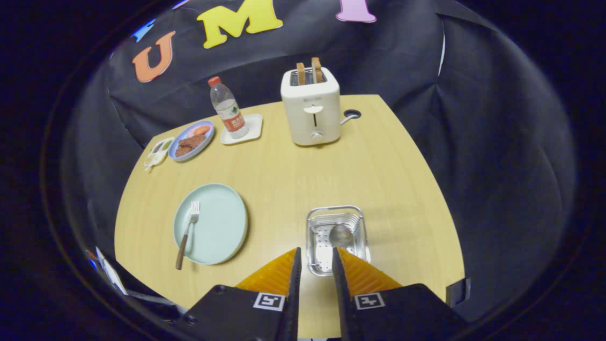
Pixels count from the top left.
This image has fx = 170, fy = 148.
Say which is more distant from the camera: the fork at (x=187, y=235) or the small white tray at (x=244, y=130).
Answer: The small white tray
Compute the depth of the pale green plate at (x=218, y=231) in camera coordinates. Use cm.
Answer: 31.6cm
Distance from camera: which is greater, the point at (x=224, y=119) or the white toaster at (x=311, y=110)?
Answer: The point at (x=224, y=119)
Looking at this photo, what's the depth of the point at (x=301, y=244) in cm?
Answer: 28.7cm
